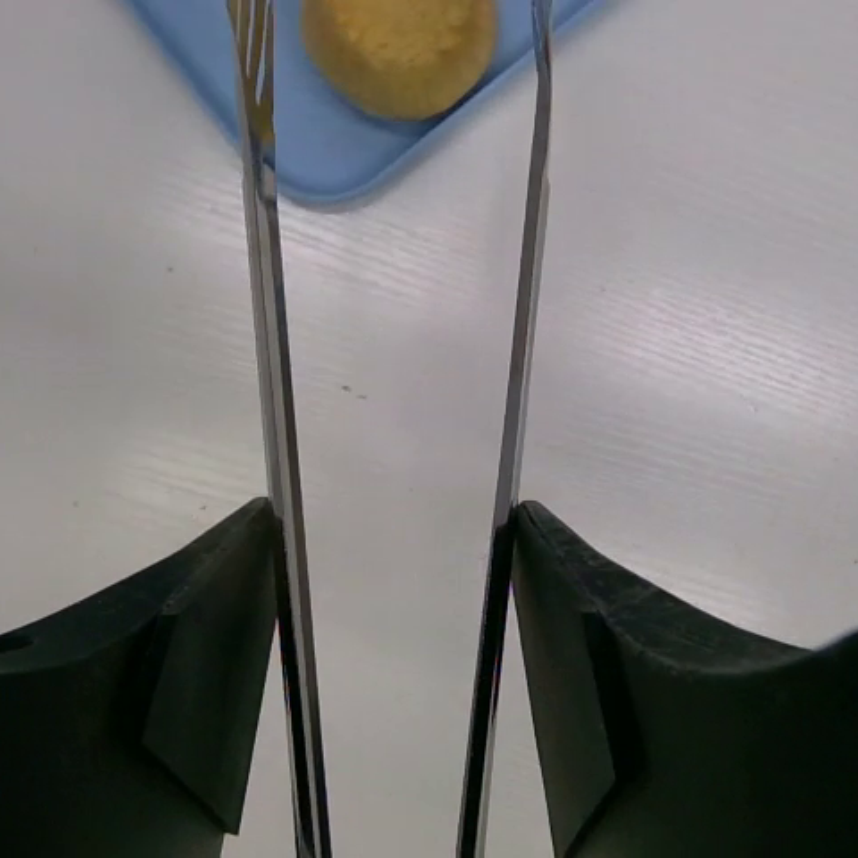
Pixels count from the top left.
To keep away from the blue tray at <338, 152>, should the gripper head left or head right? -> Right
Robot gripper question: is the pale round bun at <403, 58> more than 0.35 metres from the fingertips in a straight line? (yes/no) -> No
